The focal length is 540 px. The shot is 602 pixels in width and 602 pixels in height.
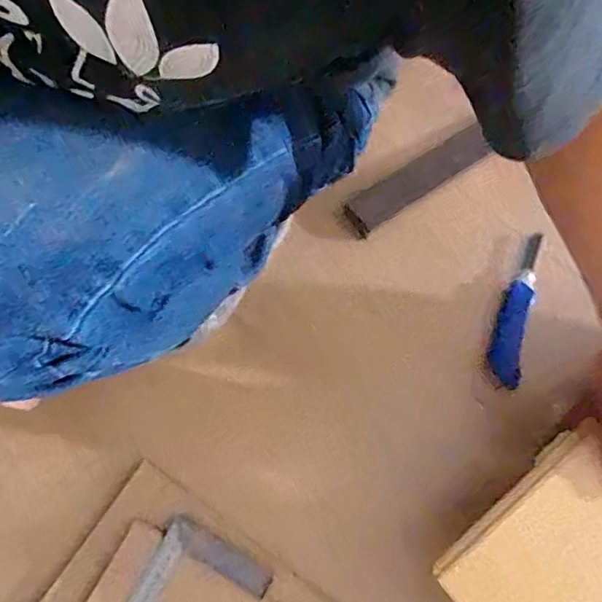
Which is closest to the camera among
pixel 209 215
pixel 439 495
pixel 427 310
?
pixel 209 215

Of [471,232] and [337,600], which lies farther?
[471,232]

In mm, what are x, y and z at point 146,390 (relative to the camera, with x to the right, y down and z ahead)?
(-186, 107, 649)

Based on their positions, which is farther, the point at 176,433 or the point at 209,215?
the point at 176,433

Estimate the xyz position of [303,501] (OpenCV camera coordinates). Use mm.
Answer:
(3, 229, 617)

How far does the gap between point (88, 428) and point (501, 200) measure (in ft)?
1.919

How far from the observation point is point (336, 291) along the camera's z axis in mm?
698

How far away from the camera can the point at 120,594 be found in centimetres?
55.7

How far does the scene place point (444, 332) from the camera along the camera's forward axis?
0.669 meters

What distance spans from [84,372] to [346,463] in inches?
15.94

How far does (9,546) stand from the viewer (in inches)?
24.72

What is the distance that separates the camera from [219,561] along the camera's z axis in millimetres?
577

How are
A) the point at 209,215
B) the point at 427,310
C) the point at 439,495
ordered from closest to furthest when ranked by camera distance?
1. the point at 209,215
2. the point at 439,495
3. the point at 427,310

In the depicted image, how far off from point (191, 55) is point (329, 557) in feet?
1.745

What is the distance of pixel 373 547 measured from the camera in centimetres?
59.4

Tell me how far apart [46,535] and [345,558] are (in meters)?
0.343

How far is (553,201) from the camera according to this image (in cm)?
43.6

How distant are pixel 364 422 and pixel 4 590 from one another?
0.450 m

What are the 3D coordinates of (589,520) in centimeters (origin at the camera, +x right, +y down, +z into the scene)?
(28.5, 21.7, 53.3)

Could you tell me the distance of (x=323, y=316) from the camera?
0.694 metres

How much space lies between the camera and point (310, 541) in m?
0.594

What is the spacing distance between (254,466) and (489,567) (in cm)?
27.7

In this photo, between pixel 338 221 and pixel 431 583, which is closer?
pixel 431 583
